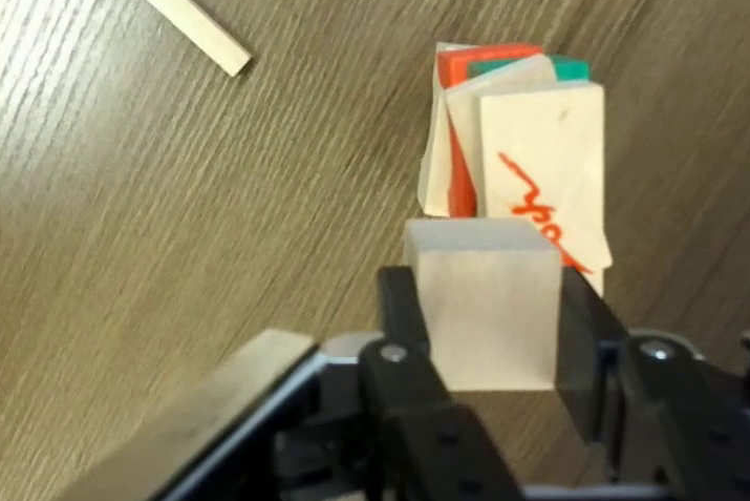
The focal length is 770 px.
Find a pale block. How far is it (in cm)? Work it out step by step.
Pixel: (486, 263)
Endpoints: (483, 218), (483, 390)
Size in pixels = 390 - 218 = 172 px
True size ≈ 3.9 cm
Depth = focal length * true size / size in pixels = 770 * 3.9 / 172 = 17.5 cm
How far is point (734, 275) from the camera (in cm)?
33.3
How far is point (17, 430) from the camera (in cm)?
34.6
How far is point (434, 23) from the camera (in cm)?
29.6
